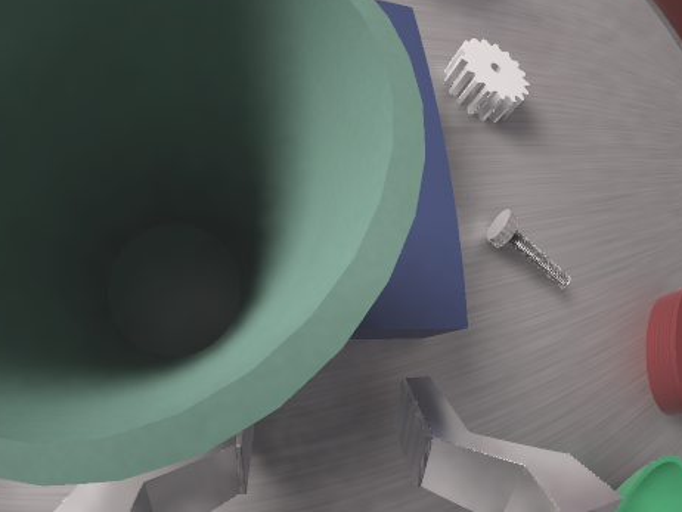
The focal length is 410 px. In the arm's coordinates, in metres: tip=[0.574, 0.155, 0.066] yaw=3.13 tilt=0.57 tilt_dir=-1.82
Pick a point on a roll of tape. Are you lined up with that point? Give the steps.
Roll of tape: at (673, 351)
Where the gripper would land: (318, 403)
Error right in the image ≈ 0.169 m
Error up in the image ≈ 0.000 m
Image right, in the arm's axes = (cos(yaw), sin(yaw)) = (cos(3.13), sin(3.13)) = (-1.000, 0.012)
Image up, in the arm's axes = (-sin(yaw), cos(yaw)) = (-0.012, -1.000)
Move = error right * image right + error up * image up = 0.169 * (-1.000, 0.012) + 0.000 * (-0.012, -1.000) = (-0.169, 0.002) m
Target = tip + move = (0.574, 0.155) + (-0.169, 0.002) = (0.405, 0.157) m
Length of the move = sqrt((-0.169)^2 + 0.002^2) = 0.169 m
Lined up (within 0.02 m)? 0.169 >= 0.02, so no
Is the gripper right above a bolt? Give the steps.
Bolt: at (508, 232)
Where the gripper would land: (318, 403)
Error right in the image ≈ 0.068 m
Error up in the image ≈ 0.055 m
Image right, in the arm's axes = (cos(yaw), sin(yaw)) = (cos(3.13), sin(3.13)) = (-1.000, 0.012)
Image up, in the arm's axes = (-sin(yaw), cos(yaw)) = (-0.012, -1.000)
Move = error right * image right + error up * image up = 0.068 * (-1.000, 0.012) + 0.055 * (-0.012, -1.000) = (-0.069, -0.054) m
Target = tip + move = (0.574, 0.155) + (-0.069, -0.054) = (0.505, 0.101) m
Length of the move = sqrt((-0.069)^2 + (-0.054)^2) = 0.088 m
Lined up (within 0.02 m)? 0.088 >= 0.02, so no
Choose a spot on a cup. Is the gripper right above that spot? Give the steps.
Cup: at (112, 213)
Where the gripper would land: (318, 403)
Error right in the image ≈ -0.061 m
Error up in the image ≈ 0.049 m
Image right, in the arm's axes = (cos(yaw), sin(yaw)) = (cos(3.13), sin(3.13)) = (-1.000, 0.012)
Image up, in the arm's axes = (-sin(yaw), cos(yaw)) = (-0.012, -1.000)
Move = error right * image right + error up * image up = -0.061 * (-1.000, 0.012) + 0.049 * (-0.012, -1.000) = (0.060, -0.050) m
Target = tip + move = (0.574, 0.155) + (0.060, -0.050) = (0.634, 0.105) m
Length of the move = sqrt(0.060^2 + (-0.050)^2) = 0.078 m
Lined up (within 0.02 m)? 0.078 >= 0.02, so no
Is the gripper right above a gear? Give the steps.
Gear: at (483, 83)
Where the gripper would land: (318, 403)
Error right in the image ≈ 0.071 m
Error up in the image ≈ 0.120 m
Image right, in the arm's axes = (cos(yaw), sin(yaw)) = (cos(3.13), sin(3.13)) = (-1.000, 0.012)
Image up, in the arm's axes = (-sin(yaw), cos(yaw)) = (-0.012, -1.000)
Move = error right * image right + error up * image up = 0.071 * (-1.000, 0.012) + 0.120 * (-0.012, -1.000) = (-0.072, -0.119) m
Target = tip + move = (0.574, 0.155) + (-0.072, -0.119) = (0.502, 0.036) m
Length of the move = sqrt((-0.072)^2 + (-0.119)^2) = 0.139 m
Lined up (within 0.02 m)? 0.139 >= 0.02, so no
